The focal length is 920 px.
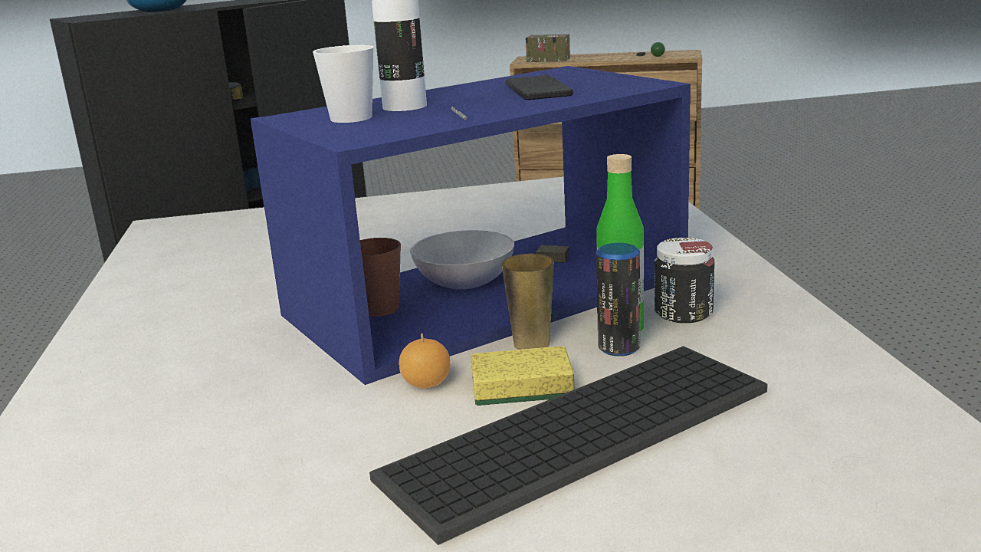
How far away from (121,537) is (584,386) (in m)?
0.51

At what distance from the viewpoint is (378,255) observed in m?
1.23

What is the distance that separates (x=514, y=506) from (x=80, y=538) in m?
0.41

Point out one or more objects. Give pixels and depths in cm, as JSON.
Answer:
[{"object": "cup", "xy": [382, 274], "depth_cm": 124.6}, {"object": "bowl", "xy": [462, 253], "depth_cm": 142.8}]

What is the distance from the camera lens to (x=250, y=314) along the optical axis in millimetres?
1350

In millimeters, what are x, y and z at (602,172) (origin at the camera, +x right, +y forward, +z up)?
(177, 1468, 164)

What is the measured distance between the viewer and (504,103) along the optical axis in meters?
1.23

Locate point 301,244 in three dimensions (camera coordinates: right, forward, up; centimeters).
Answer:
(-24.3, 118.8, 4.0)

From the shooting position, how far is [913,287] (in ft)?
9.93

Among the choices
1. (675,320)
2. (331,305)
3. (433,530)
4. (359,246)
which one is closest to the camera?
(433,530)

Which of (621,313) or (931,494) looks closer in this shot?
(931,494)

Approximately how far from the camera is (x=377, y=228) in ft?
5.58

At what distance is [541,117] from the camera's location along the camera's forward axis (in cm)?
115.7

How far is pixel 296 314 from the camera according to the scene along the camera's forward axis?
1.28 m

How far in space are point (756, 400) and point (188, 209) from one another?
55.77 inches

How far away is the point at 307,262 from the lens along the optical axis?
46.66 inches

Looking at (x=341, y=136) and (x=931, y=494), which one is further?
(x=341, y=136)

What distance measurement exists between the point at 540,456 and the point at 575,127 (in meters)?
0.72
